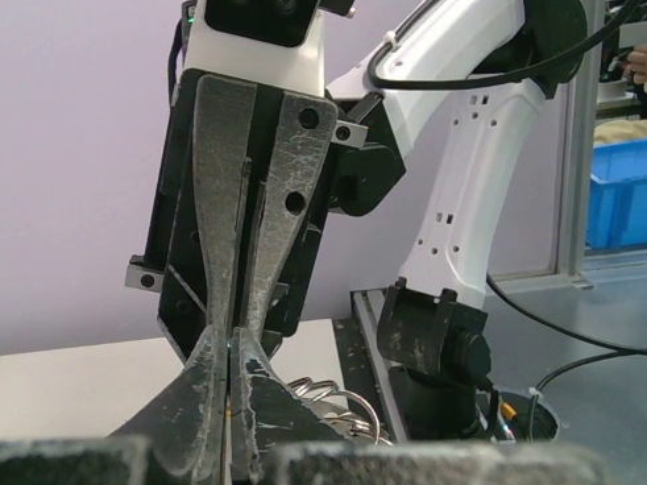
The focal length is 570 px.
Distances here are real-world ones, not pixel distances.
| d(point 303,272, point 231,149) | 6.2 cm |
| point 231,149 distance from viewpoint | 20.5 cm |
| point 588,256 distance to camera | 90.3 cm |
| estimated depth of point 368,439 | 55.5 cm |
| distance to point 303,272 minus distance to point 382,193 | -11.1 cm |
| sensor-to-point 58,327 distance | 83.5 cm |
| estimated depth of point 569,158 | 79.7 cm |
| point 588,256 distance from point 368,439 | 51.7 cm |
